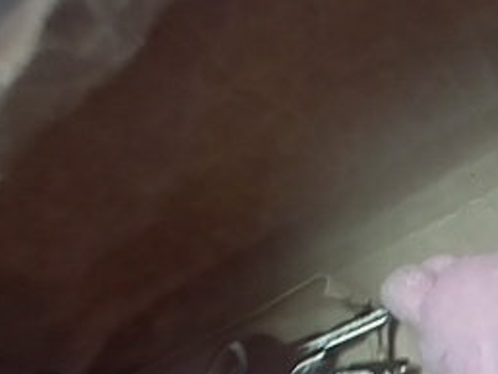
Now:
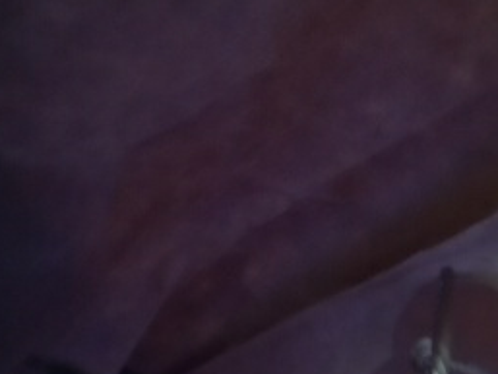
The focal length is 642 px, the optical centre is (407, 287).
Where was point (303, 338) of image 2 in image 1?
[184, 361]
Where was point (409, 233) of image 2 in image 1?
[243, 303]
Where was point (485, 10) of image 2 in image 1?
[275, 185]
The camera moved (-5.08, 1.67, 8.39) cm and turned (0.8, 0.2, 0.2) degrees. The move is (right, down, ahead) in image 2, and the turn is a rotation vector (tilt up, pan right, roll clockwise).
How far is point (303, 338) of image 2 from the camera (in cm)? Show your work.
In image 1: (184, 361)
Lens distortion: small
Corrected for the turn = (184, 361) rotated by (-0.8, -0.2, -0.2) degrees = (181, 371)
Shift in x = 181 − 303 = -122 px
Pixels from centre = 181 − 407 = -226 px
Depth = (focal length × move right − pixels from centre × move ahead) / shift = (642 × (-5.08) − (-226) × 8.39) / (-122) = (-3261.36 − (-1896.14)) / (-122) = -1365.22 / (-122) = 11.2 cm
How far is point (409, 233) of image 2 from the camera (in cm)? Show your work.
In image 1: (243, 303)
Lens distortion: small
Corrected for the turn = (243, 303) rotated by (-0.8, -0.2, -0.2) degrees = (241, 313)
Shift in x = 241 − 409 = -168 px
Pixels from centre = 241 − 407 = -166 px
Depth = (focal length × move right − pixels from centre × move ahead) / shift = (642 × (-5.08) − (-166) × 8.39) / (-168) = (-3261.36 − (-1392.74)) / (-168) = -1868.62 / (-168) = 11.1 cm
